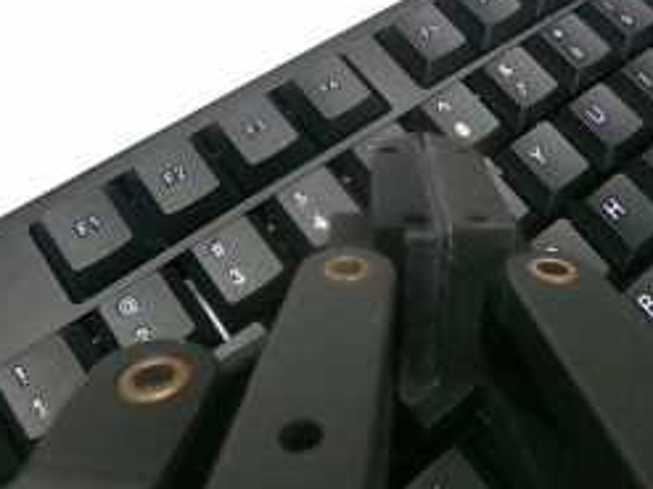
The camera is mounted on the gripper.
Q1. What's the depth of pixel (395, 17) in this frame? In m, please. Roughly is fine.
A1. 0.14 m from the camera.

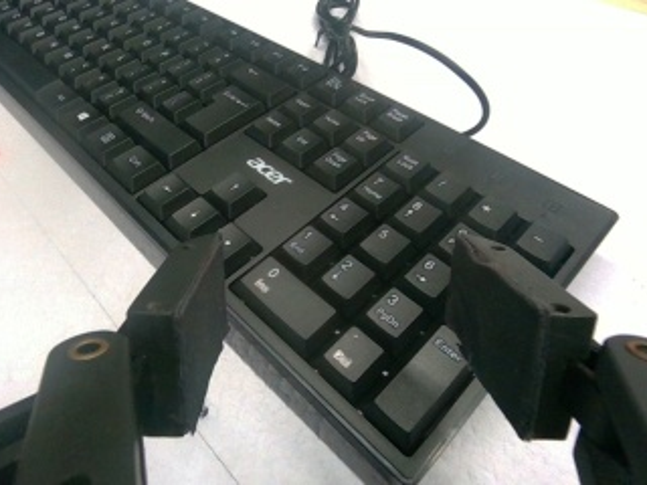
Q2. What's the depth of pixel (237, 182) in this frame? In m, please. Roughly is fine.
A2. 0.18 m from the camera.

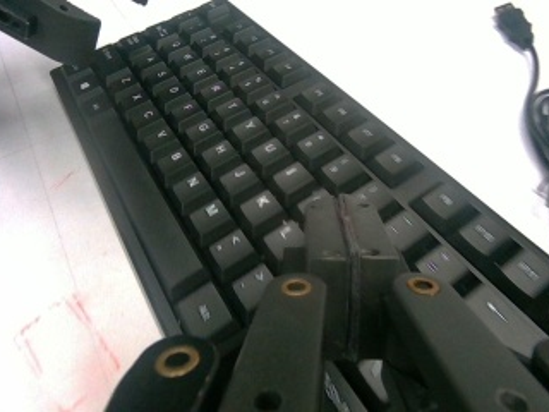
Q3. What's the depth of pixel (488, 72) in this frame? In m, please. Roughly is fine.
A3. 0.22 m from the camera.

